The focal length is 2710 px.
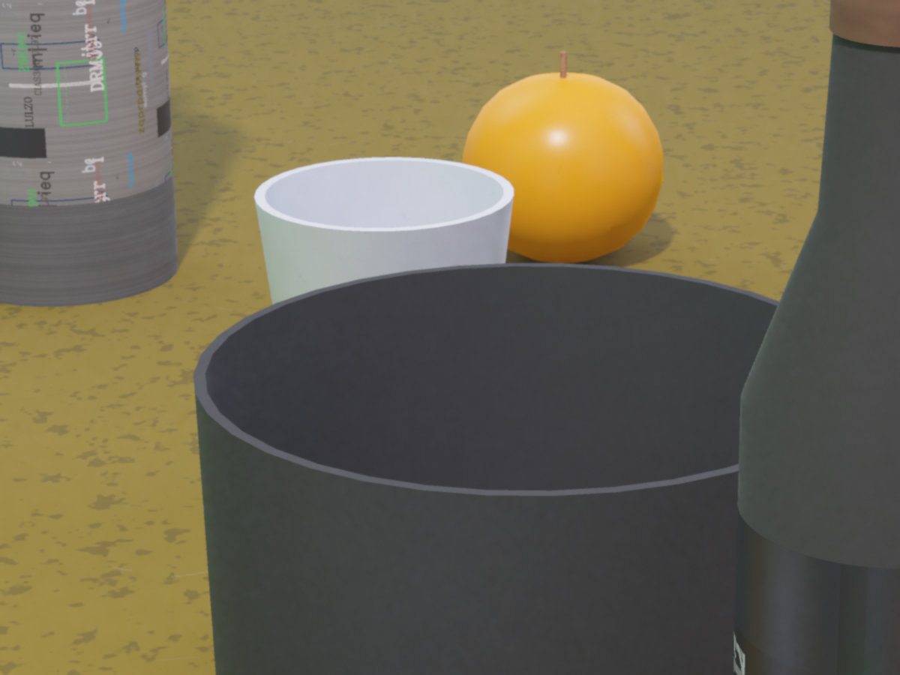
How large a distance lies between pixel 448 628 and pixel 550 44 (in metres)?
0.835

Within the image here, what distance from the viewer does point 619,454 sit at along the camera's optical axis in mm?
779

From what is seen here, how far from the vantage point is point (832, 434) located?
0.519 meters

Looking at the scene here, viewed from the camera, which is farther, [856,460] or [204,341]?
[204,341]

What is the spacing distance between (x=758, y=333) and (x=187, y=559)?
0.622 feet

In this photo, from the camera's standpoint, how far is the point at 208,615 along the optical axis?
0.774 metres

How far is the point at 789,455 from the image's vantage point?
52.6cm

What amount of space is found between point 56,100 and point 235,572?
0.384m

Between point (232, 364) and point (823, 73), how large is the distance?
706 mm

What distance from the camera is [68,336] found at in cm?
100.1

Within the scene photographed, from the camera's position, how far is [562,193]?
1.036m

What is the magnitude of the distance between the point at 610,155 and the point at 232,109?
0.321 meters

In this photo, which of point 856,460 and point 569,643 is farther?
point 569,643

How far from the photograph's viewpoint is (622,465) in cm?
77.9

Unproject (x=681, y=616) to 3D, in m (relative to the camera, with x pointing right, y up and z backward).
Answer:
(0.054, -0.065, -0.628)

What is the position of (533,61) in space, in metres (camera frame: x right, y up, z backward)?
(0.043, 0.141, -1.393)

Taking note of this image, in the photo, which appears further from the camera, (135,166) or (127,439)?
(135,166)

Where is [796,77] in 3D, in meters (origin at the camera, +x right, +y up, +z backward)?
(0.173, 0.130, -1.356)

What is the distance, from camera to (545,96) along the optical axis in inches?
41.22

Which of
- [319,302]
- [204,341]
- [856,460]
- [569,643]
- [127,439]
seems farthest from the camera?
[204,341]

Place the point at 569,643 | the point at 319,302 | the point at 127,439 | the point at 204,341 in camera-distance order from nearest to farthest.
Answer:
the point at 569,643
the point at 319,302
the point at 127,439
the point at 204,341

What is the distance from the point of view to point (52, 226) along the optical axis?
1022mm

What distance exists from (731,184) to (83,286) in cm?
30.3
